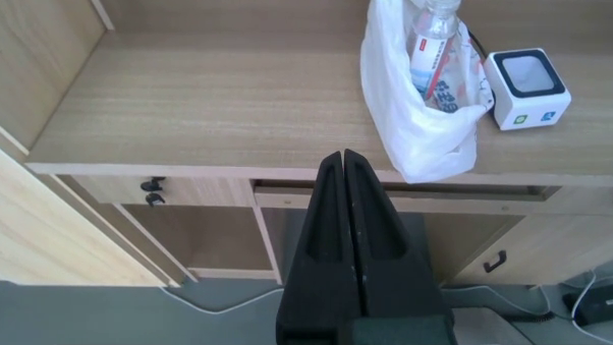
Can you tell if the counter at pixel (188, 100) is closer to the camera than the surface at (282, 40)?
yes
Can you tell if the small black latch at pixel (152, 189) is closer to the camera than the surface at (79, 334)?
yes
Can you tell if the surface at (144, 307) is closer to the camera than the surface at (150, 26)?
no
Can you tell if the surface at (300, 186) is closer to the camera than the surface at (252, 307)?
yes
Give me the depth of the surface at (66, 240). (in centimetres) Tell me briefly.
Close to 72.0 cm.
